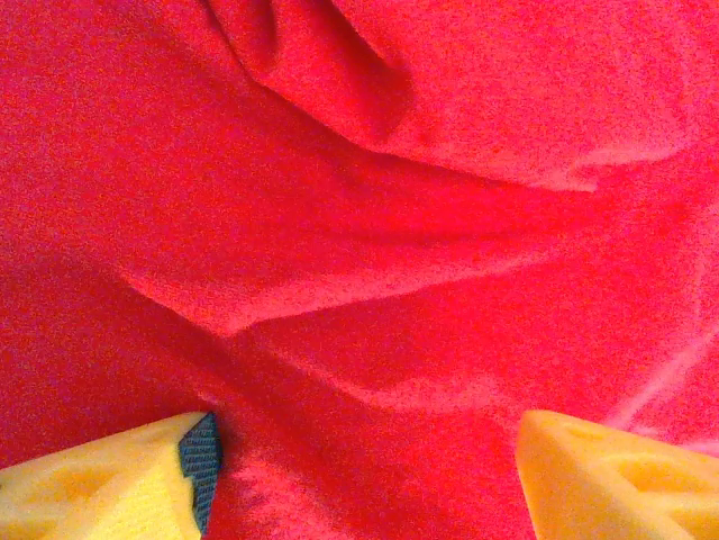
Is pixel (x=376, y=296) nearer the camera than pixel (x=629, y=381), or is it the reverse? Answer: The nearer one is pixel (x=376, y=296).
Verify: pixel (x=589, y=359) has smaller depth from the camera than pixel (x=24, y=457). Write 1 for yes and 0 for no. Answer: 0
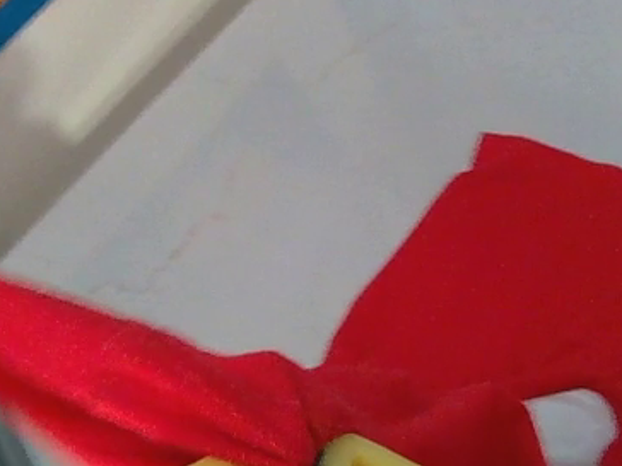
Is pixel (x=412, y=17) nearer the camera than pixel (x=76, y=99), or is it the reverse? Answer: The nearer one is pixel (x=412, y=17).
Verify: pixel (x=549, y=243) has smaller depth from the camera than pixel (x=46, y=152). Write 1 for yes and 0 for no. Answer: 1
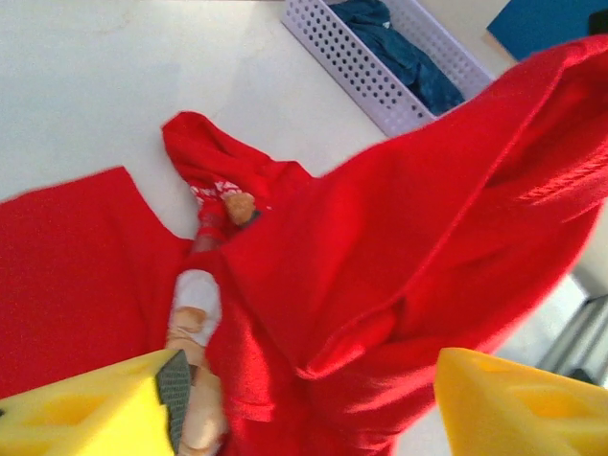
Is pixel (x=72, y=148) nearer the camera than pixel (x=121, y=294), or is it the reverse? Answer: The nearer one is pixel (x=121, y=294).
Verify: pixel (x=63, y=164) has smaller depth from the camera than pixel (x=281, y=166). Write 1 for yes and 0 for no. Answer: 1
